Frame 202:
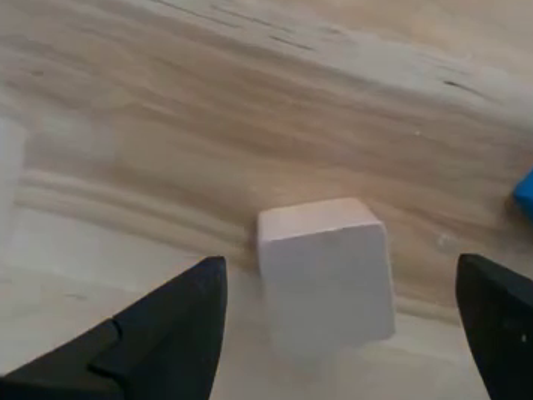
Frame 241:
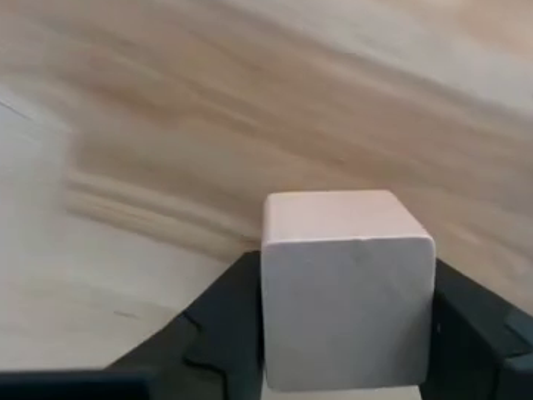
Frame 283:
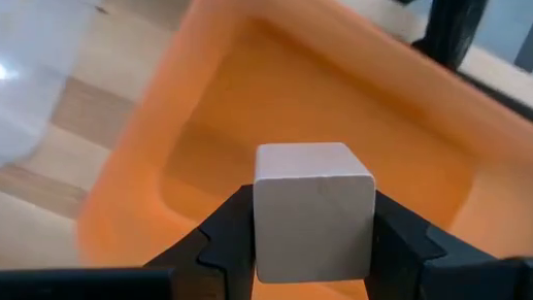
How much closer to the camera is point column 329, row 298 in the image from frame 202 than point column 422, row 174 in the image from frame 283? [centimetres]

7.8 centimetres

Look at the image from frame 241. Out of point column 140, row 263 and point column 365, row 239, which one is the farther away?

point column 140, row 263

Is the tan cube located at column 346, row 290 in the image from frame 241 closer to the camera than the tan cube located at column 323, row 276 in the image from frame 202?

yes

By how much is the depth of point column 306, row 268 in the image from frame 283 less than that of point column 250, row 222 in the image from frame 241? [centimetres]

3.6 centimetres

